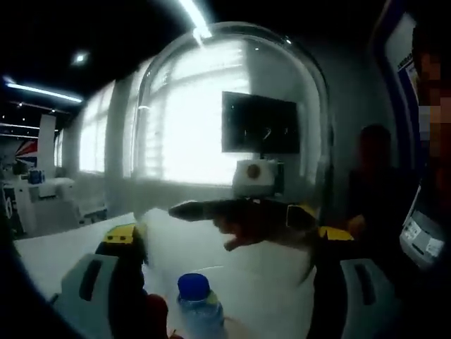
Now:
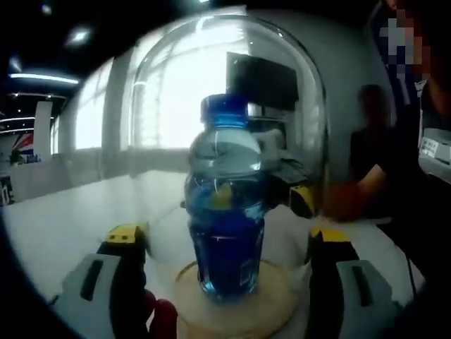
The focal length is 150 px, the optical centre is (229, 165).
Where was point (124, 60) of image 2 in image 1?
[125, 86]
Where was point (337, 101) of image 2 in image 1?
[337, 134]
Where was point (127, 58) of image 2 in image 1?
[128, 83]
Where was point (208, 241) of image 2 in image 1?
moved
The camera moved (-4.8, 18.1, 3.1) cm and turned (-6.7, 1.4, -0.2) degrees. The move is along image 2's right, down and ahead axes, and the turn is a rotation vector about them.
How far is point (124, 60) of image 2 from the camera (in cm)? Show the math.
Same point in image 1: (125, 86)
Lens distortion: too large to triangulate
Estimated depth: about 164.2 cm
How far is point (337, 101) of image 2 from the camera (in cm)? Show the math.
Same point in image 1: (337, 134)
Lens distortion: too large to triangulate
Estimated depth: about 96.4 cm
